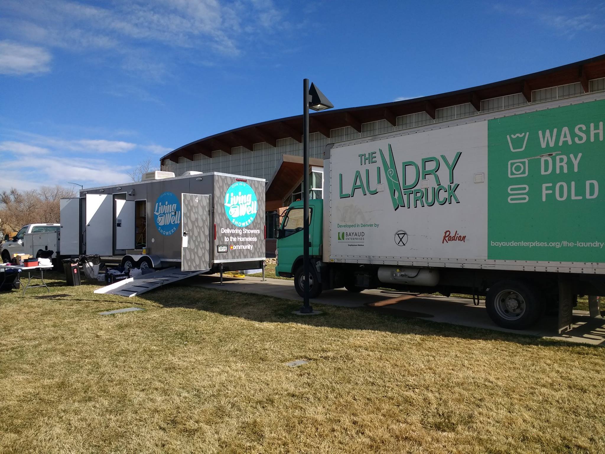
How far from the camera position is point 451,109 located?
23.8 meters

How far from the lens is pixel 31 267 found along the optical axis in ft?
39.9

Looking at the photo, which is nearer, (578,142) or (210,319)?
(578,142)

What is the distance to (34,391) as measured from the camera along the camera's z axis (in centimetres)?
476

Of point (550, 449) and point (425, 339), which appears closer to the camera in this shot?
point (550, 449)

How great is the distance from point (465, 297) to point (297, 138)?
20688 millimetres

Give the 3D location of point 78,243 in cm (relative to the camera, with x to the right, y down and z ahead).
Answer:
(-832, 63, 1708)

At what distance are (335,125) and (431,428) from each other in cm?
2598

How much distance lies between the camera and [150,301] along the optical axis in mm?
10992

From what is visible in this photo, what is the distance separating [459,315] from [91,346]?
263 inches

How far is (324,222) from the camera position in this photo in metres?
10.8

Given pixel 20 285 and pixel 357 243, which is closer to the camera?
pixel 357 243

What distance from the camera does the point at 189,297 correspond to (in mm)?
11477

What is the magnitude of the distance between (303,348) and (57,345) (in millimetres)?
3581

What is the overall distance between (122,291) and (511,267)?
937 centimetres

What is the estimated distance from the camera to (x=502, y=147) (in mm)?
7660

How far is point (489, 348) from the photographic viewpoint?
6473 millimetres

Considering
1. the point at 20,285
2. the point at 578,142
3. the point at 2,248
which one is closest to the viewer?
the point at 578,142

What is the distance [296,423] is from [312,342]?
9.56 feet

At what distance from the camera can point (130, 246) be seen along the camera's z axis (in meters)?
15.4

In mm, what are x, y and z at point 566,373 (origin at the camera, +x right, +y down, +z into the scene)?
(3054, 1692, 5312)

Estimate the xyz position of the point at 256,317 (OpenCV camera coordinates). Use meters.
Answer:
(-0.89, 1.75, 8.92)

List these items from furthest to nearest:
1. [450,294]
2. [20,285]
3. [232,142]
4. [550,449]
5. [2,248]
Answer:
[232,142], [2,248], [20,285], [450,294], [550,449]
